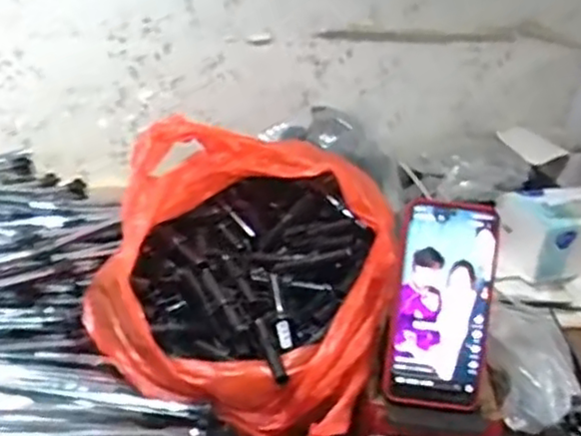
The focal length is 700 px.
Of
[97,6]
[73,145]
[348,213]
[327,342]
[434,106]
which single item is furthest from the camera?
[434,106]

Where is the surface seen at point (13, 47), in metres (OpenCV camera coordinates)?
(-0.299, -0.184, 0.761)

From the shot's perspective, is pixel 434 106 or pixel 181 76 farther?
pixel 434 106

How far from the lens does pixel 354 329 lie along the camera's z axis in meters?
0.563

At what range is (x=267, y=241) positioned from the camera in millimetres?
696

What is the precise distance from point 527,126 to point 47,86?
1.998ft

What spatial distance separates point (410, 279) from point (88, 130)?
1.492 ft

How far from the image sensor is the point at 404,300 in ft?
1.861

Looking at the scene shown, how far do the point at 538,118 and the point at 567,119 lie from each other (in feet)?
0.308

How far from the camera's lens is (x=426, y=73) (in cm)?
92.1

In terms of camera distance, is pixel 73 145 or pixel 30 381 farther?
pixel 73 145

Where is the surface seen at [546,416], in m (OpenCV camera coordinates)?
(0.216, 0.168, 0.592)

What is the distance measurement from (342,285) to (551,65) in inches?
20.68

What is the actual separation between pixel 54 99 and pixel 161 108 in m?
0.121

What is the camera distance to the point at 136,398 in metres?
0.567

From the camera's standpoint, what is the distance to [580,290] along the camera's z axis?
83.2 cm

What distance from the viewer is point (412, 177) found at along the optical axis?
2.791 feet

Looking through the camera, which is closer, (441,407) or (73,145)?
(441,407)

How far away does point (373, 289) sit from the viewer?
1.902 ft

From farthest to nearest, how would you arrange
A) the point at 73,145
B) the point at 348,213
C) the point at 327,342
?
the point at 73,145, the point at 348,213, the point at 327,342

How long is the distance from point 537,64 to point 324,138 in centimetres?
30.5

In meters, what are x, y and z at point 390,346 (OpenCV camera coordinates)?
(0.081, 0.104, 0.569)

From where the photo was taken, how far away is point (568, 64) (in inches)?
38.14
